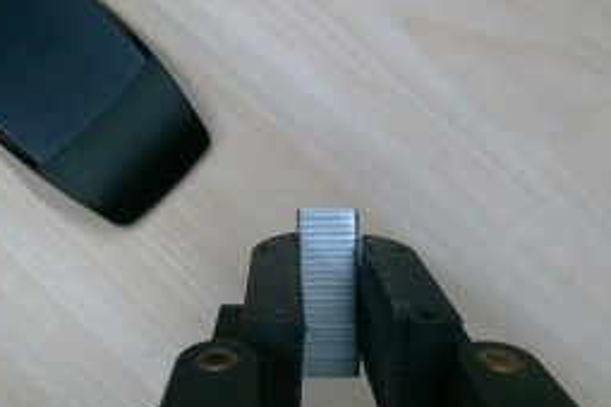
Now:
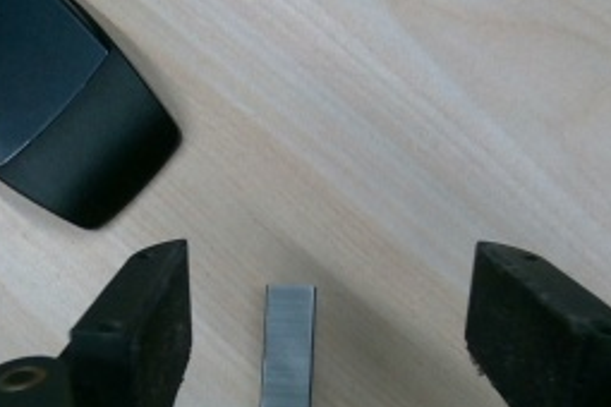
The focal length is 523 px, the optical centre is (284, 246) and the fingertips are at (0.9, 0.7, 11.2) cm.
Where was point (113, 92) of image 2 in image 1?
[150, 97]
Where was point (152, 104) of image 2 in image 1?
[185, 109]
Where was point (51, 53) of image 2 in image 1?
[92, 60]
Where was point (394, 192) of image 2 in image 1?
[409, 196]
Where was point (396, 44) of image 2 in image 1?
[411, 61]
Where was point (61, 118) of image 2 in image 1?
[100, 120]
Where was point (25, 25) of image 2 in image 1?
[68, 34]
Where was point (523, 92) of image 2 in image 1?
[527, 107]
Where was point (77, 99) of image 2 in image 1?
[116, 103]
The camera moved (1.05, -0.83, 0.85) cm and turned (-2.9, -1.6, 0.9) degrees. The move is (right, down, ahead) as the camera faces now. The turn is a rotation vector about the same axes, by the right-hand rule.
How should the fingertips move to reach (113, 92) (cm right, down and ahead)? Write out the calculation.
Same point in image 1: (150, 97)
Lens distortion: small
Without the rotation = (150, 97) rotated by (2.9, 1.6, -0.9) degrees = (161, 71)
Disparity in x = 161 − 113 = 48 px
Pixels from centre = 161 − 284 = -123 px
Depth = (focal length × move right − pixels from centre × move ahead) ÷ disparity = (523 × 1.05 − (-123) × 0.85) ÷ 48 = (549.15 − (-104.55)) ÷ 48 = 653.7 ÷ 48 = 13.6 cm
Right of the camera = (x − centre x) × depth ÷ focal length = (113 − 284) × 13.6 ÷ 523 = -4.4 cm
Down from the camera = (y − centre y) × depth ÷ focal length = (92 − 246) × 13.6 ÷ 523 = -4.0 cm
From the fingertips = (right, down, depth) − fingertips = (-4.4, -4.0, 13.6) − (0.9, 0.7, 11.2) = (-5.3, -4.7, 2.4) cm
Between the fingers? no
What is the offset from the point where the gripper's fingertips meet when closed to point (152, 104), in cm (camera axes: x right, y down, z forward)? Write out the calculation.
Same point in image 1: (185, 109)
Lens distortion: small
Without the rotation = (185, 109) rotated by (2.9, 1.6, -0.9) degrees = (196, 83)
Disparity in x = 196 − 152 = 44 px
Pixels from centre = 196 − 284 = -88 px
Depth = (focal length × move right − pixels from centre × move ahead) ÷ disparity = (523 × 1.05 − (-88) × 0.85) ÷ 44 = (549.15 − (-74.8)) ÷ 44 = 623.95 ÷ 44 = 14.2 cm
Right of the camera = (x − centre x) × depth ÷ focal length = (152 − 284) × 14.2 ÷ 523 = -3.6 cm
Down from the camera = (y − centre y) × depth ÷ focal length = (104 − 246) × 14.2 ÷ 523 = -3.9 cm
From the fingertips = (right, down, depth) − fingertips = (-3.6, -3.9, 14.2) − (0.9, 0.7, 11.2) = (-4.5, -4.6, 3.0) cm
Between the fingers? no
